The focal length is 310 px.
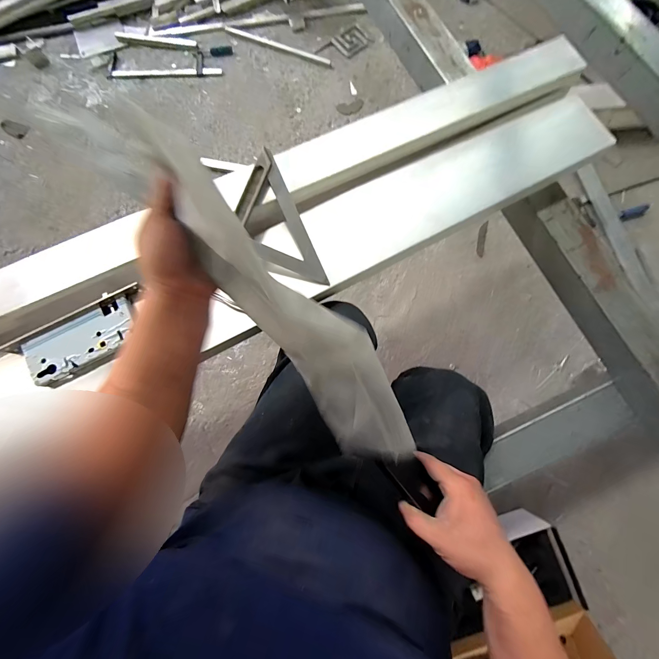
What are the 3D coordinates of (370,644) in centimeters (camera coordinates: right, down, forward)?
(3.1, 24.1, 23.4)

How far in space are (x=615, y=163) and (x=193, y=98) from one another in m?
1.619

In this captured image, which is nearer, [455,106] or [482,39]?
[455,106]

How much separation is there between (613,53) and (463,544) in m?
1.153

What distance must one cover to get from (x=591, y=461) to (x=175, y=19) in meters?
2.272

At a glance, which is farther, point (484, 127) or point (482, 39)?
point (482, 39)

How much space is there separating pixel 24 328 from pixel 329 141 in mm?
625

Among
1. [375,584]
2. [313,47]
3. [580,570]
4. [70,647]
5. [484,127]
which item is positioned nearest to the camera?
[70,647]

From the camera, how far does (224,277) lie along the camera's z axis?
1.012 feet

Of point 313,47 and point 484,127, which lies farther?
point 313,47

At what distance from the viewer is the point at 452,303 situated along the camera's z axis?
101.9 cm

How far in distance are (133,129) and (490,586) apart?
50.9 centimetres

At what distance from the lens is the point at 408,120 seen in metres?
0.570

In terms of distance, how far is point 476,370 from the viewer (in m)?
0.968

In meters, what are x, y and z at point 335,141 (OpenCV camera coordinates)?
(0.011, -0.340, 0.565)

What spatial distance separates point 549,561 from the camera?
749mm

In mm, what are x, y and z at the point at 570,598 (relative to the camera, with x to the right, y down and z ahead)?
(572, 641, 725)

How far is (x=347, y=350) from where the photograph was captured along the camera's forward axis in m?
0.313

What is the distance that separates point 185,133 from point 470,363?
1317 millimetres

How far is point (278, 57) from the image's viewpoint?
1304mm

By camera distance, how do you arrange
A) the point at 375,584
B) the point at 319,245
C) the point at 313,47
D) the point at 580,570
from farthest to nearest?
the point at 313,47, the point at 580,570, the point at 319,245, the point at 375,584

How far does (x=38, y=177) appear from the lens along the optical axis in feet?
3.624

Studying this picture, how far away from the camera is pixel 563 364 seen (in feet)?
3.163
